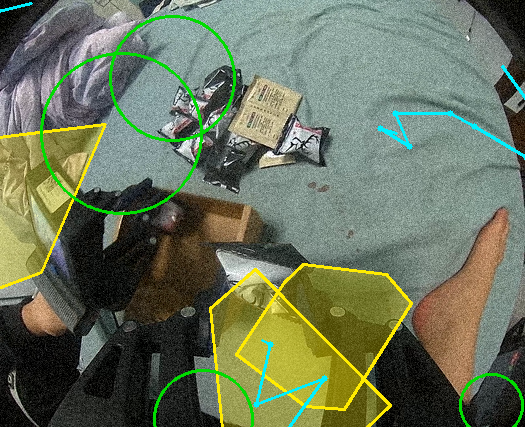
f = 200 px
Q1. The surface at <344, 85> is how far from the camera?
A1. ~23 centimetres

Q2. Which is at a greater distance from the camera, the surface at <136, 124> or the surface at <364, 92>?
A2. The surface at <136, 124>

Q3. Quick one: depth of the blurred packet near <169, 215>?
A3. ~22 centimetres

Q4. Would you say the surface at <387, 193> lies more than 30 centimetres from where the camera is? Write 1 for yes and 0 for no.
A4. 0

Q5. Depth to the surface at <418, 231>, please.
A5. ~20 centimetres

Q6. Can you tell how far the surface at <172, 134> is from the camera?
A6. ~27 centimetres

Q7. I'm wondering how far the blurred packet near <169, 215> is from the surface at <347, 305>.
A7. ~24 centimetres

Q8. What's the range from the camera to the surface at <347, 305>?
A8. ~22 centimetres

